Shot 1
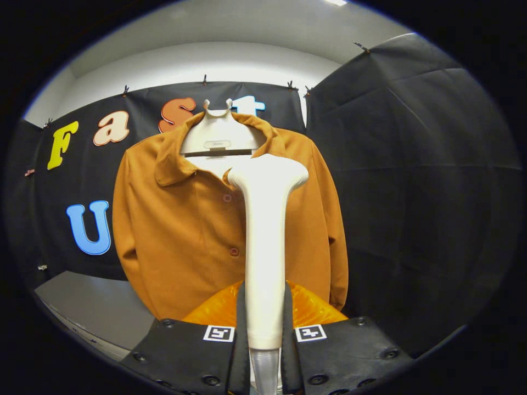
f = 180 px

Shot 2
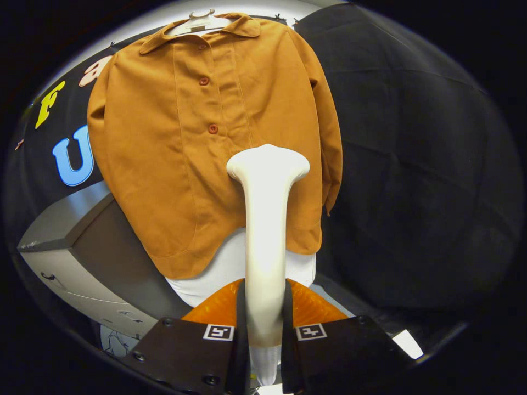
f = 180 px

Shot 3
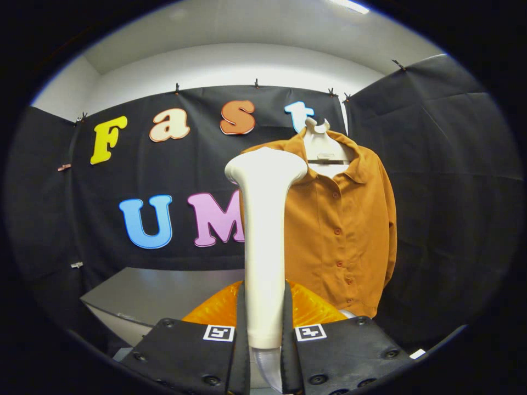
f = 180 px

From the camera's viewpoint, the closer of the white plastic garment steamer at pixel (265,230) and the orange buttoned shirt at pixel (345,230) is the white plastic garment steamer.
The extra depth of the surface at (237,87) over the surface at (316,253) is 21.7 inches.
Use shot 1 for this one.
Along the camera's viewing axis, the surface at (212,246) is 10.8 inches out.
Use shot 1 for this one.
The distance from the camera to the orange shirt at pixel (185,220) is 10.7 inches.
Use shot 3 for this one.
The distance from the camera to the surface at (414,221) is 24.3 inches.
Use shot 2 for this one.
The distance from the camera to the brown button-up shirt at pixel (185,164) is 9.9 inches.
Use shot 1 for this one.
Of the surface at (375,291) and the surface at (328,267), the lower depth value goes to the surface at (328,267).
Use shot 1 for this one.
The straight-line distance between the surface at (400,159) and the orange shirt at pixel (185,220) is 26.1 inches.
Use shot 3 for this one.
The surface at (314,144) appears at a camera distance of 17.3 inches.
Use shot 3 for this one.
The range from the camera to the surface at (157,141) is 31.8 inches.
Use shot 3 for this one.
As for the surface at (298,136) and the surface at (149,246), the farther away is the surface at (149,246).
